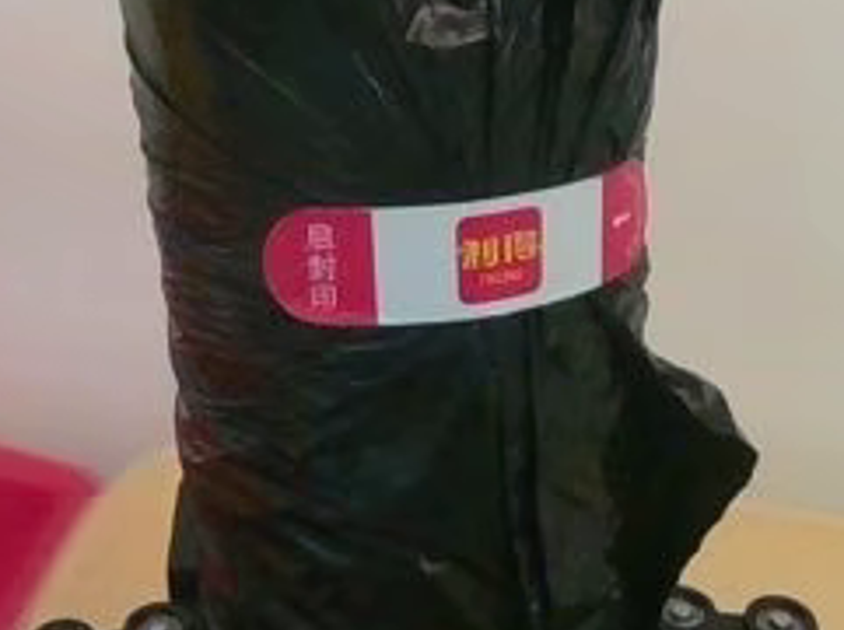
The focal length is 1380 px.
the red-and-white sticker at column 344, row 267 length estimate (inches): 1.3
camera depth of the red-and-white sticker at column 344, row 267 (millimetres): 110
